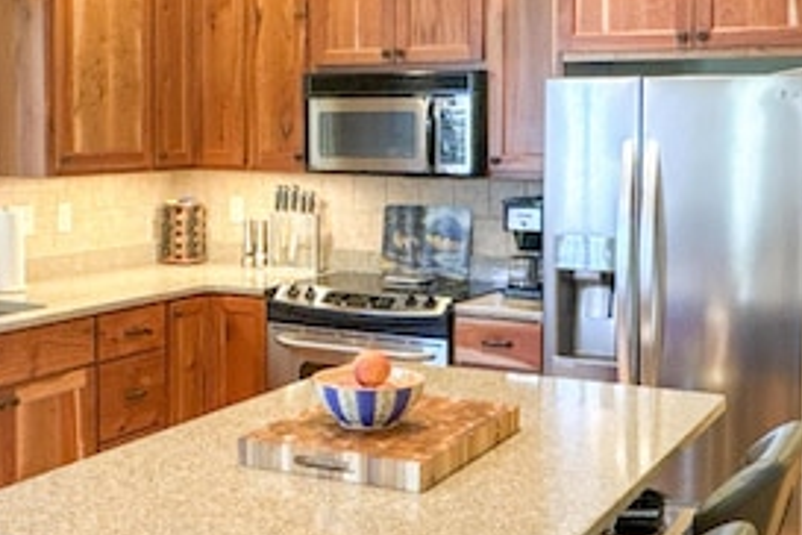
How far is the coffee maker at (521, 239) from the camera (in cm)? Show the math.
Endpoints: (523, 195), (523, 297)
Actual span ≈ 37.4 cm
Span in pixels = 297 − 195 = 102 px
Focal length ≈ 1530 px
Distance from the camera = focal length × actual span ÷ span in pixels = 1530 × 37.4 ÷ 102 = 561.0 cm
